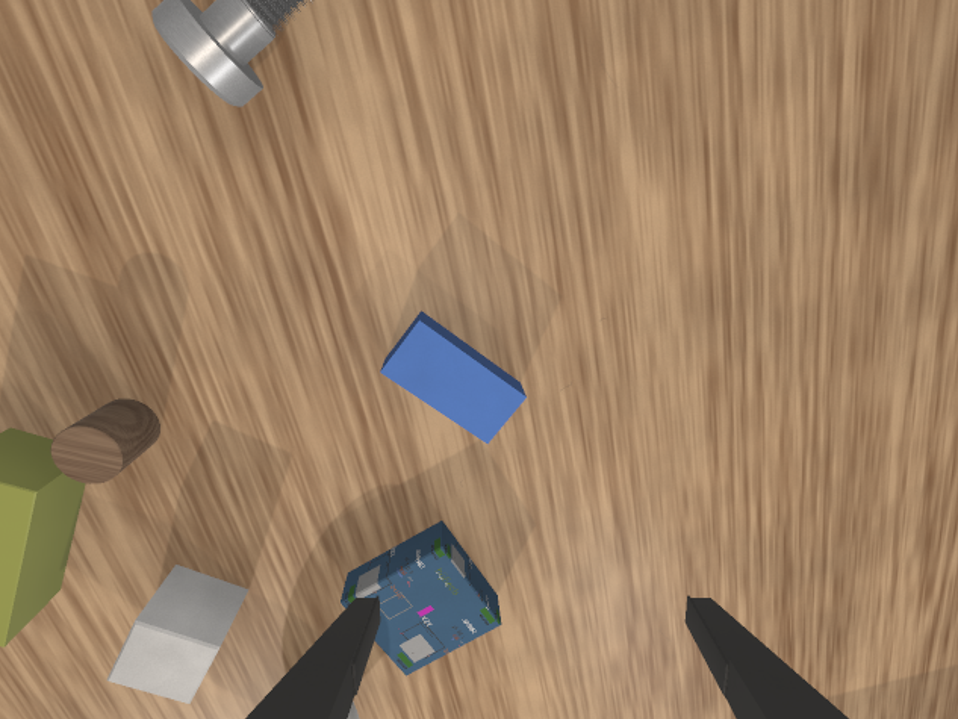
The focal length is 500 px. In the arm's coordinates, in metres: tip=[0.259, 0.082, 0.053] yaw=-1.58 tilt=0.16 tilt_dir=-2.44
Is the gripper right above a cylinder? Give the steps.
Cylinder: pixel (105, 441)
Where the gripper would land: (491, 422)
Gap right in the image ≈ -0.171 m
Gap up in the image ≈ 0.004 m
Image right, in the arm's axes = (cos(yaw), sin(yaw)) = (cos(-1.58), sin(-1.58)) = (-0.009, -1.000)
Image up, in the arm's axes = (-sin(yaw), cos(yaw)) = (1.000, -0.009)
Move = gap right × image right + gap up × image up = -0.171 × (-0.009, -1.000) + 0.004 × (1.000, -0.009) = (0.006, 0.171) m
Target = tip + move = (0.259, 0.082) + (0.006, 0.171) = (0.265, 0.253) m
Length of the move = √(0.006² + 0.171²) = 0.171 m
Lined up (within 0.02 m)? 0.171 ≥ 0.02, so no
